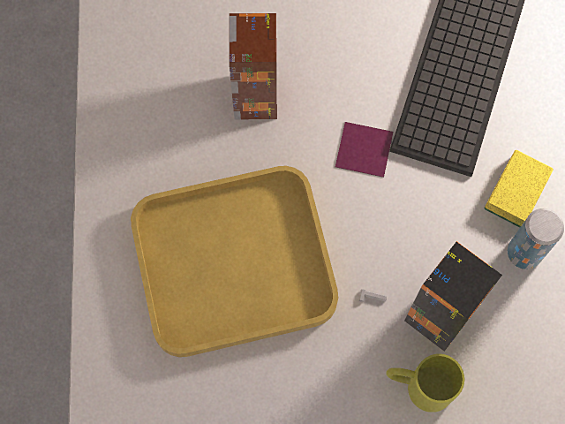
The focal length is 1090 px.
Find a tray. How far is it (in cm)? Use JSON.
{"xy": [233, 261], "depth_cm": 161.3}
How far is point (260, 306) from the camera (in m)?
1.59
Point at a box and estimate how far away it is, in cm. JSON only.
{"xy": [451, 295], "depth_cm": 138.2}
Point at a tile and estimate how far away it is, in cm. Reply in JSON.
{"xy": [364, 149], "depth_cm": 166.9}
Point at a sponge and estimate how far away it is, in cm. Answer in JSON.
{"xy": [518, 188], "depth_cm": 162.2}
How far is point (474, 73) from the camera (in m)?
1.70
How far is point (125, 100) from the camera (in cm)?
169.6
